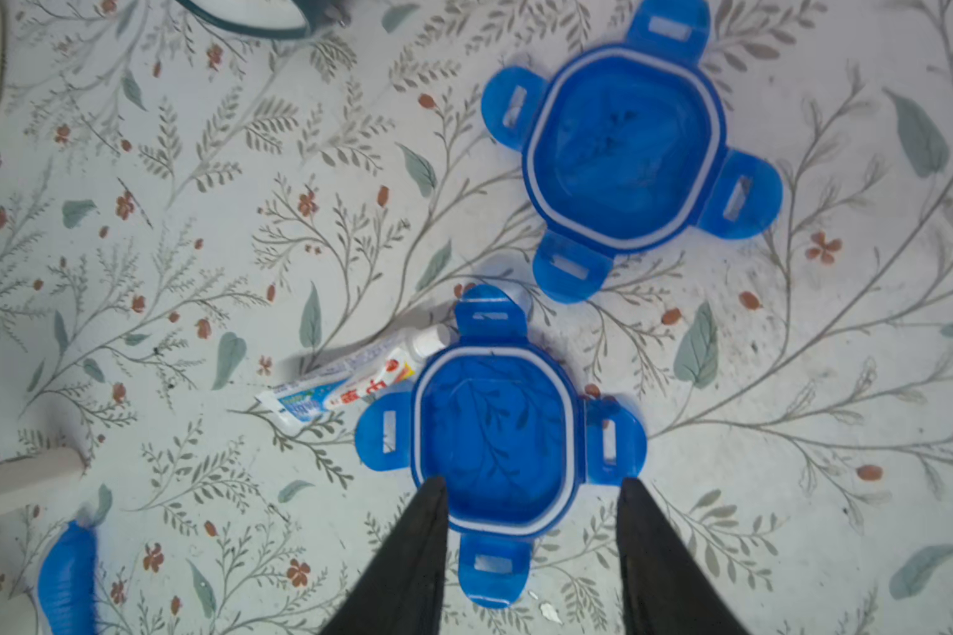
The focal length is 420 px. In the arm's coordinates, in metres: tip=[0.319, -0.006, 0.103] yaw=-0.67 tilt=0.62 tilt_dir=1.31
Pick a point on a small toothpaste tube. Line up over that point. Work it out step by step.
Small toothpaste tube: pixel (389, 362)
Spot straight below the gripper: (592, 407)
Offset right in the image: about -0.093 m
Offset up in the image: about 0.017 m
Image right, in the arm's axes = (cos(yaw), sin(yaw)) = (cos(-0.67), sin(-0.67)) = (0.784, -0.621)
Image up, in the arm's axes = (-sin(yaw), cos(yaw)) = (0.621, 0.784)
Move = offset right * image right + offset up * image up = -0.093 * (0.784, -0.621) + 0.017 * (0.621, 0.784) = (-0.062, 0.071) m
Goal = tip + move = (0.319, -0.006) + (-0.062, 0.071) = (0.257, 0.065) m
Distance to move = sqrt((-0.062)^2 + 0.071^2) = 0.094 m
Lined up before moving (within 0.02 m)? 0.094 >= 0.02, so no
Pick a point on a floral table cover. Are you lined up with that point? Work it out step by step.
Floral table cover: pixel (214, 203)
Spot straight below the gripper: (592, 407)
Offset right in the image: about -0.226 m
Offset up in the image: about 0.097 m
Image right, in the arm's axes = (cos(yaw), sin(yaw)) = (cos(-0.67), sin(-0.67)) = (0.784, -0.621)
Image up, in the arm's axes = (-sin(yaw), cos(yaw)) = (0.621, 0.784)
Move = offset right * image right + offset up * image up = -0.226 * (0.784, -0.621) + 0.097 * (0.621, 0.784) = (-0.117, 0.216) m
Goal = tip + move = (0.319, -0.006) + (-0.117, 0.216) = (0.202, 0.210) m
Distance to move = sqrt((-0.117)^2 + 0.216^2) = 0.246 m
Lined up (within 0.02 m)? 0.246 >= 0.02, so no
